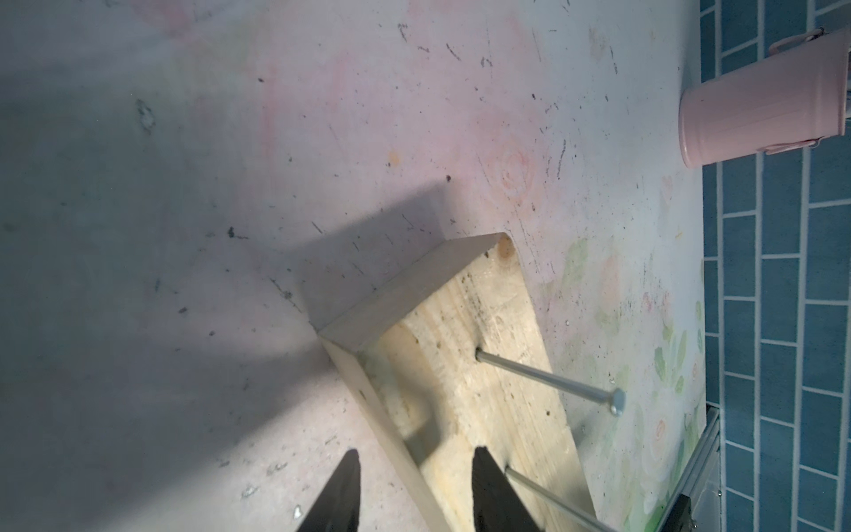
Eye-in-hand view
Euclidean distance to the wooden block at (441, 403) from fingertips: 0.017 m
